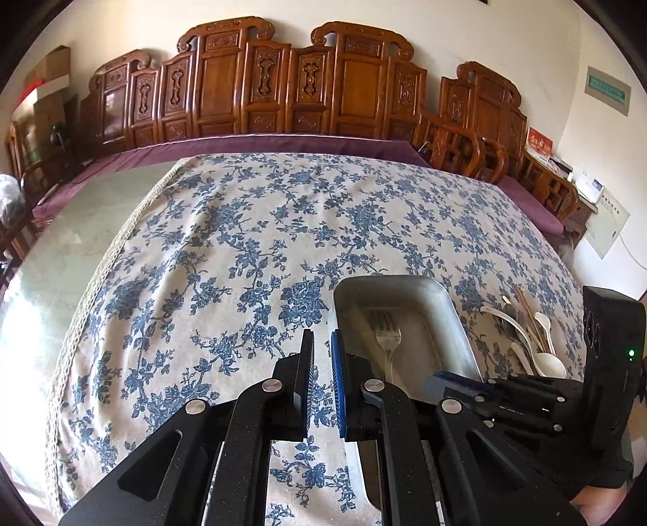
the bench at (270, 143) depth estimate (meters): 0.93
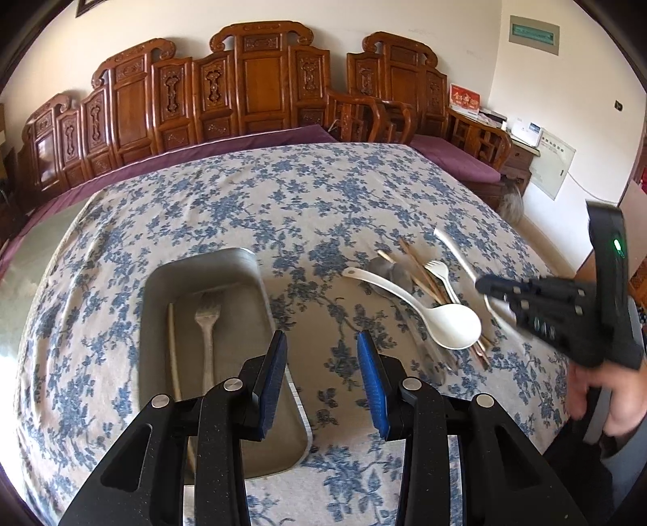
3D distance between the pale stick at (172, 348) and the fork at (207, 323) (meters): 0.05
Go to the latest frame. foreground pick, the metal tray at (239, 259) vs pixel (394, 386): pixel (394, 386)
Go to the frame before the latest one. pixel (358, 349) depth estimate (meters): 0.23
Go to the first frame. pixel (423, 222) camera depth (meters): 0.42
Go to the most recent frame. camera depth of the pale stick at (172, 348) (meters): 0.21
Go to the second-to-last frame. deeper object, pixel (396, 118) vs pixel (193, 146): pixel (396, 118)
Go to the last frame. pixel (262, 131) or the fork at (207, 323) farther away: pixel (262, 131)
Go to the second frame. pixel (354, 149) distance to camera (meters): 0.62
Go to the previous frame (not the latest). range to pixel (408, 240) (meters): 0.37
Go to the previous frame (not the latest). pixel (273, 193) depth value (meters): 0.43
